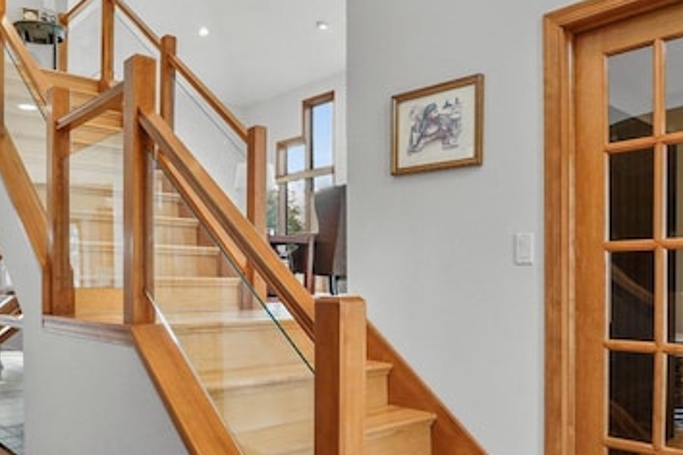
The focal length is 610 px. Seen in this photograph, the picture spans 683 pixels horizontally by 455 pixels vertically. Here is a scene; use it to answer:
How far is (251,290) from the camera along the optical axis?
177 cm

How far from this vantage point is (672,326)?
6.88 ft

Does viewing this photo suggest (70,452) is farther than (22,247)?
No

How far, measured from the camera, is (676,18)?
214cm

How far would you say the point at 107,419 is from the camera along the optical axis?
2.27 m

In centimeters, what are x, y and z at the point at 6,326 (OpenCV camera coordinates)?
(-203, 60, 352)

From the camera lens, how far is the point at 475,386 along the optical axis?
2416 millimetres

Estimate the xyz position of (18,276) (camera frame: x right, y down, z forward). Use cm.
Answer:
(-172, 26, 313)

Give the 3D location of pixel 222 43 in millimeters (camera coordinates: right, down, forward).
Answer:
(-1695, -2568, 8750)

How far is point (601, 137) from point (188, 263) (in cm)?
154

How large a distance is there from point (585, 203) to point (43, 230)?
2.46 meters

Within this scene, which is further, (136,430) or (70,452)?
(70,452)

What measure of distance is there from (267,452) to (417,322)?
1051 mm

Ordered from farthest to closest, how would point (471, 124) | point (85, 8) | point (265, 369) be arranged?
point (85, 8)
point (471, 124)
point (265, 369)

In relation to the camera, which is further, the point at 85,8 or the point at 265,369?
the point at 85,8

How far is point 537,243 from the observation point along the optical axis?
7.52 ft

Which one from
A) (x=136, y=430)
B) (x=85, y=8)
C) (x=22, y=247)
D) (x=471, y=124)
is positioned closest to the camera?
(x=136, y=430)

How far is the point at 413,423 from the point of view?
2.43 meters

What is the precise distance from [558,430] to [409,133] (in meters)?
1.33

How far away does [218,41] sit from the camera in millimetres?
8749

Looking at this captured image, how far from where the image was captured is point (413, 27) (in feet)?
8.95

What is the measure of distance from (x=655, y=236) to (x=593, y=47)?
710mm

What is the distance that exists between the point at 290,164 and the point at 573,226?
6927 mm
